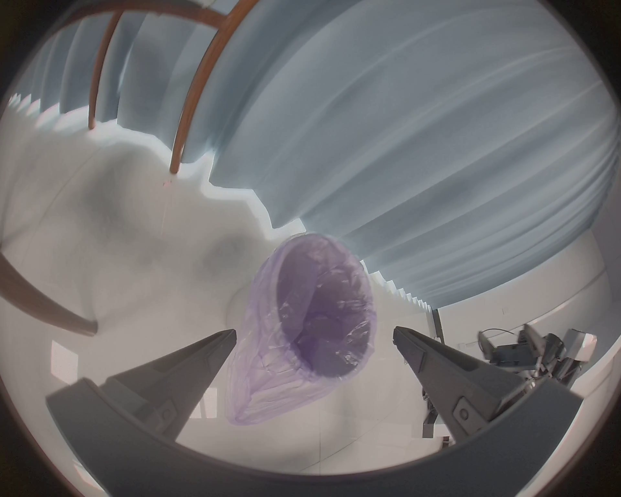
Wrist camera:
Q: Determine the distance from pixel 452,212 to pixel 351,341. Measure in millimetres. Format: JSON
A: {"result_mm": 525}
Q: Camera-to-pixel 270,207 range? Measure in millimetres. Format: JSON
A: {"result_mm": 497}
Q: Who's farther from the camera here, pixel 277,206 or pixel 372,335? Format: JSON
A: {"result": "pixel 277,206"}
